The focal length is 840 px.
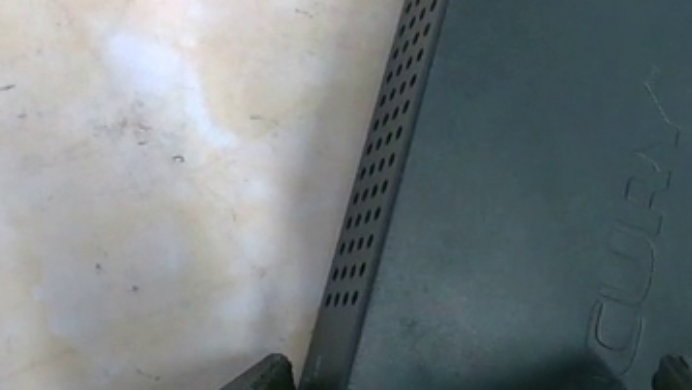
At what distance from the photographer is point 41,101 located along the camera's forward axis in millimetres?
150

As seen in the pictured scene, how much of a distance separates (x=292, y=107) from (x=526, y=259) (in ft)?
0.175

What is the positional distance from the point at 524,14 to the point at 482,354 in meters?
0.062

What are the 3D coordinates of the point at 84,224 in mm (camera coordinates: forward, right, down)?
(149, -43, 5)

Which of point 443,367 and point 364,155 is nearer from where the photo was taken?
point 443,367

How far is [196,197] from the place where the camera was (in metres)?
0.156

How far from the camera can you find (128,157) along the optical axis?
0.502 feet

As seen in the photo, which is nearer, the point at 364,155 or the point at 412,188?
the point at 412,188

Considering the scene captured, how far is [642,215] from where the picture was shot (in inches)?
6.05

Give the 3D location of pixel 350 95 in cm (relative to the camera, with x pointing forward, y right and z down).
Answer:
(16.7, 0.2, -1.9)

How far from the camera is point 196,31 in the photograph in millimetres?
160

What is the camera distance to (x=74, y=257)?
148 millimetres

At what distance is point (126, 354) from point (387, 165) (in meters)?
0.055

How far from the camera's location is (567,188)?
0.489ft

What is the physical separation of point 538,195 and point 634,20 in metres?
0.042

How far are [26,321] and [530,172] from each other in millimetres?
88

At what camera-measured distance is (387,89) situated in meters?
0.162

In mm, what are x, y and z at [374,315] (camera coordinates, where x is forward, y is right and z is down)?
(135, 5, 20)

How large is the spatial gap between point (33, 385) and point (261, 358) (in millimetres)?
37

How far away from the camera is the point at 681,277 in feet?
0.508
